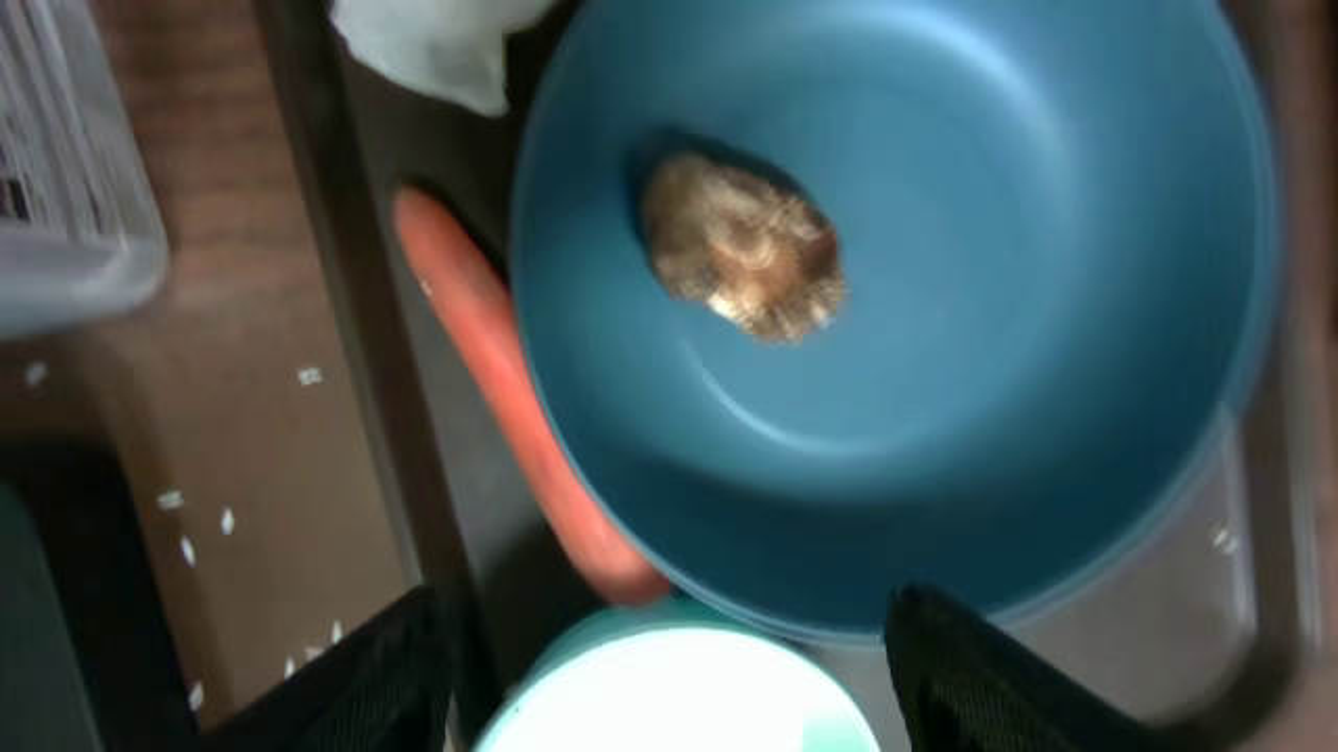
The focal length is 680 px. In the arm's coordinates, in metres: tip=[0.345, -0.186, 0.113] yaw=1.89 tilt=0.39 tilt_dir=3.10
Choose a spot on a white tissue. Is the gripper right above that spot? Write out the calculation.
White tissue: at (429, 42)
Going straight down, the gripper lands at: (623, 477)
Offset right in the image ≈ -0.052 m
Offset up in the image ≈ 0.117 m
Image right, in the arm's axes = (cos(yaw), sin(yaw)) = (cos(1.89), sin(1.89)) = (-0.314, 0.949)
Image up, in the arm's axes = (-sin(yaw), cos(yaw)) = (-0.949, -0.314)
Move = offset right × image right + offset up × image up = -0.052 × (-0.314, 0.949) + 0.117 × (-0.949, -0.314) = (-0.095, -0.086) m
New position = tip + move = (0.345, -0.186) + (-0.095, -0.086) = (0.250, -0.272) m
Length of the move = √((-0.095)² + (-0.086)²) = 0.128 m
Lined up (within 0.02 m)? 0.128 ≥ 0.02, so no
